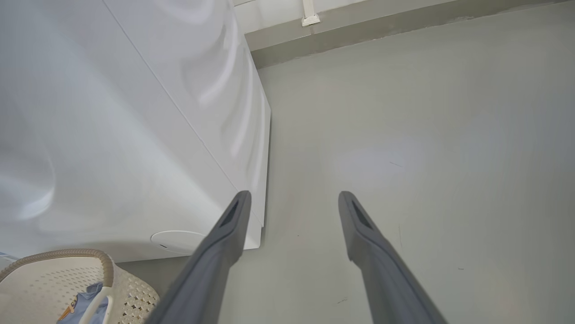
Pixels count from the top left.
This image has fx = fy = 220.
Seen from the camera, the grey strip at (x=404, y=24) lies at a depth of 76 cm.
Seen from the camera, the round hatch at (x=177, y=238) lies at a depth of 34 cm.
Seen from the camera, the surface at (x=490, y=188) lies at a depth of 36 cm.
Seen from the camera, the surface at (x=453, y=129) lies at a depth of 46 cm.
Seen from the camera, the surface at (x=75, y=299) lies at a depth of 38 cm.
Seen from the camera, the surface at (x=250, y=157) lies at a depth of 41 cm.
